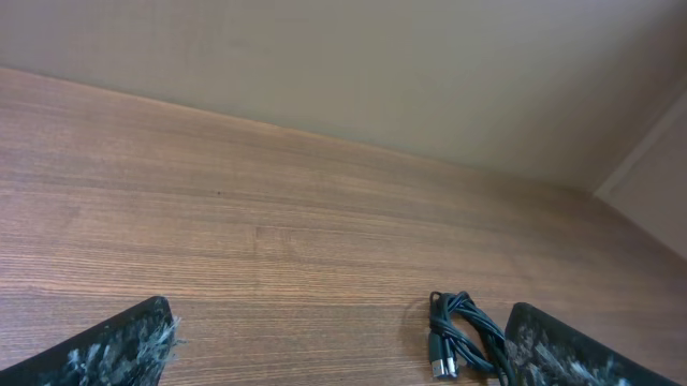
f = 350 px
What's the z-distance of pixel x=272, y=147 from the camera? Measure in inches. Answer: 21.4 in
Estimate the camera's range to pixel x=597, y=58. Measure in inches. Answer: 27.9 in
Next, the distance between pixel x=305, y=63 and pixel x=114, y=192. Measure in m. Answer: 0.358 m
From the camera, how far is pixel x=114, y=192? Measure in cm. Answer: 35.0 cm
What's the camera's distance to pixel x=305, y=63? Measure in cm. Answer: 58.0 cm
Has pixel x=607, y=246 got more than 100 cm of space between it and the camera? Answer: Nope
